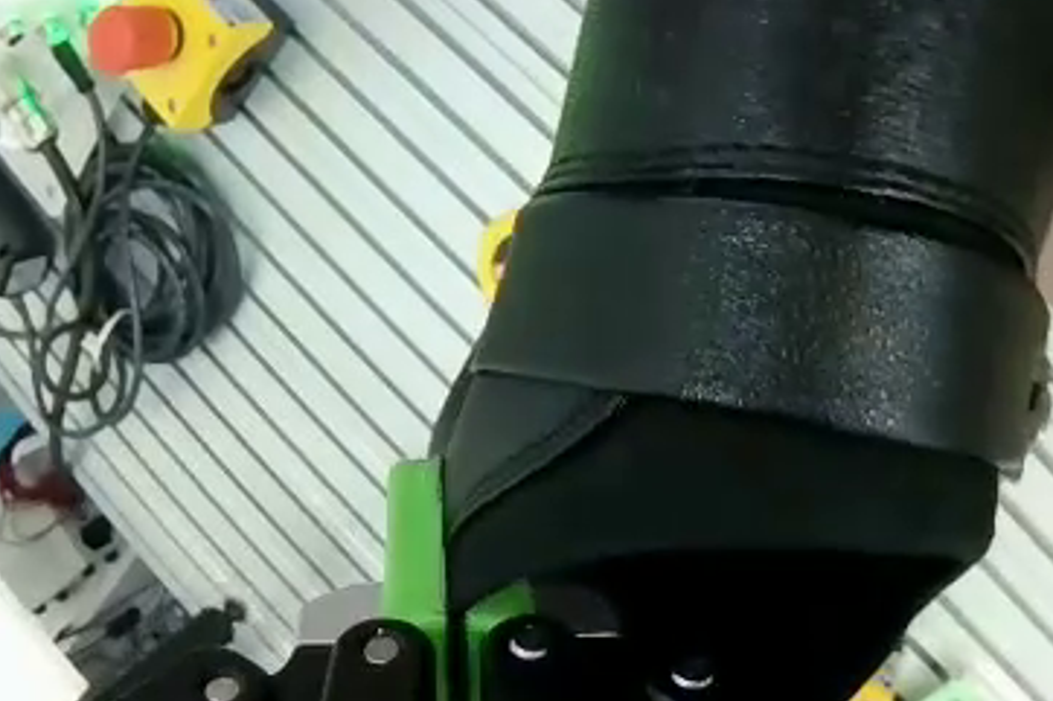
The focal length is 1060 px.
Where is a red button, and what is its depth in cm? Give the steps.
Location: (129, 36)
Edges: (88, 40), (181, 40)
Size in the image = 181 - 88 = 93 px
Physical size ≈ 5.1 cm
Depth = focal length * physical size / size in the image = 1060 * 5.1 / 93 = 58.1 cm
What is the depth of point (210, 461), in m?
0.712
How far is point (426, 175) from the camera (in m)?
0.577
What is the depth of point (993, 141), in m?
0.102
